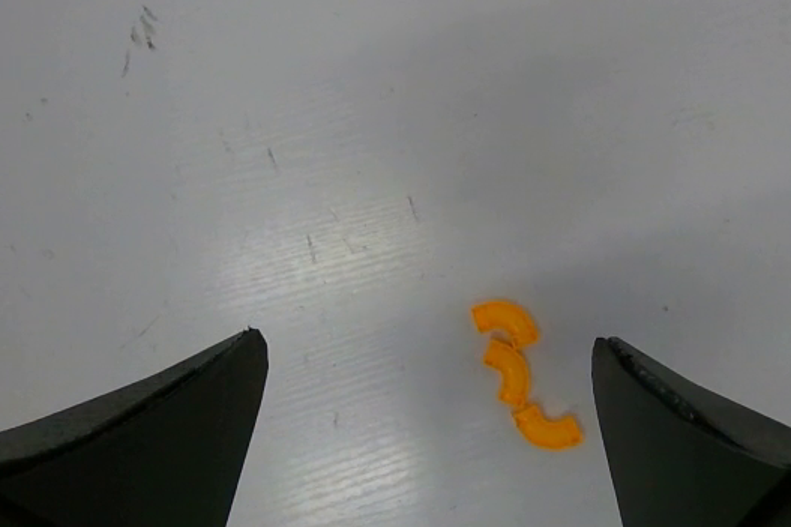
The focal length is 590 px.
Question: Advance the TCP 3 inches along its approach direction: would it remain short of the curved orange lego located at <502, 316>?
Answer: yep

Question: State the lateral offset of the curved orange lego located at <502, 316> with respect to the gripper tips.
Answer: 1.3 inches to the right

